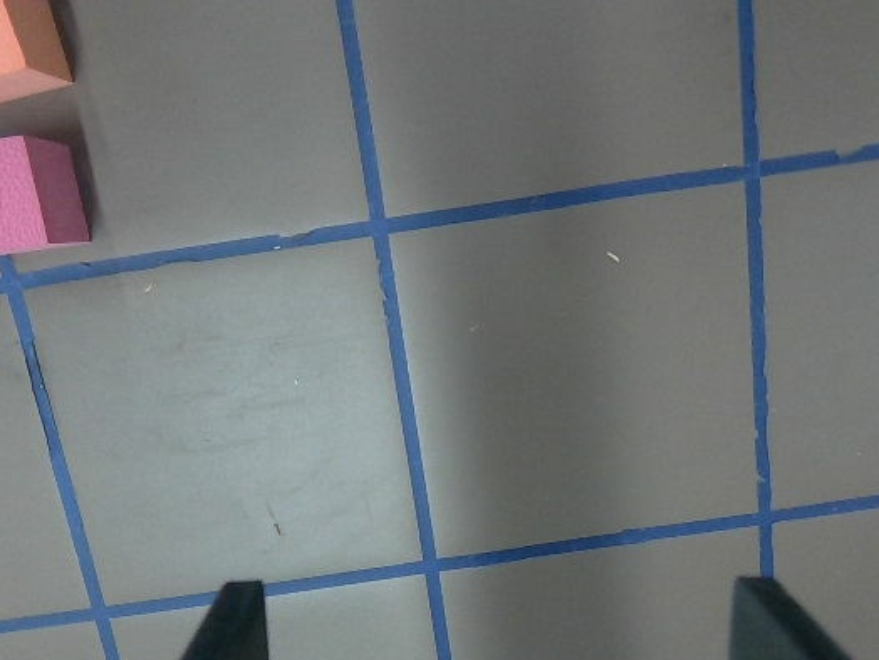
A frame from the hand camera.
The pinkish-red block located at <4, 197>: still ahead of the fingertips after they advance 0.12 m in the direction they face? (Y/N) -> Y
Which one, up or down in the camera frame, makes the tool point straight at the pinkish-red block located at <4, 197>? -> up
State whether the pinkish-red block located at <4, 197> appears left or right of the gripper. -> left
